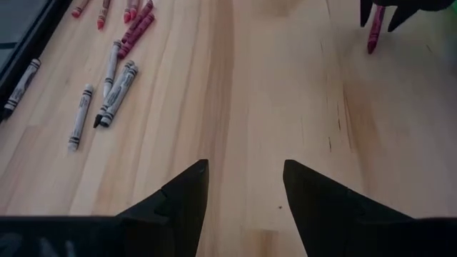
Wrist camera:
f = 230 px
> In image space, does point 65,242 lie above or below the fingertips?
below
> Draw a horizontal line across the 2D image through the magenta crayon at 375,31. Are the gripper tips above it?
no
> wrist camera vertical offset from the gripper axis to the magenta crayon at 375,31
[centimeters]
up: 7.1
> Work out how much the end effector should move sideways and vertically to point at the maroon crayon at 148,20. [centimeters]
left: 12.1, up: 8.9
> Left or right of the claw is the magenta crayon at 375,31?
right
